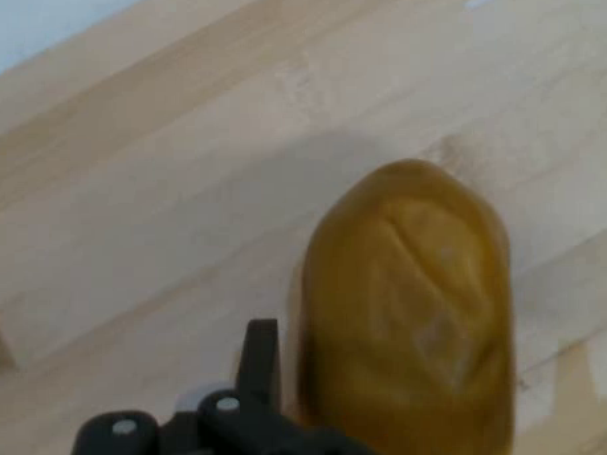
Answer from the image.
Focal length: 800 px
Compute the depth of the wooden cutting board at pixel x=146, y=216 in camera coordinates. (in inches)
about 10.2 inches
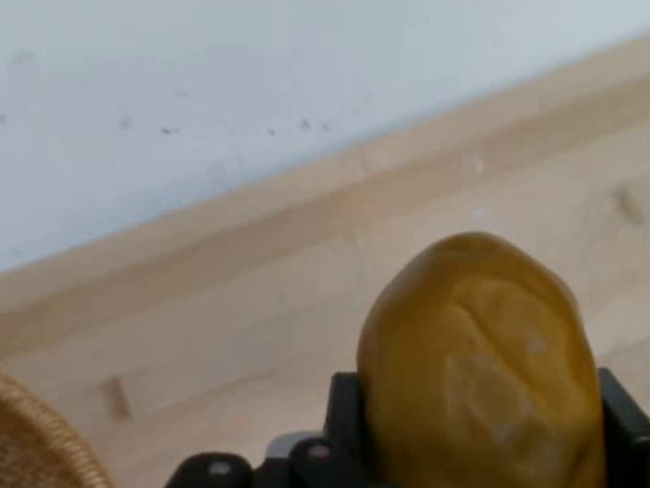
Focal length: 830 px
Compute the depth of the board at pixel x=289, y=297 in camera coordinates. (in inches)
about 15.4 inches
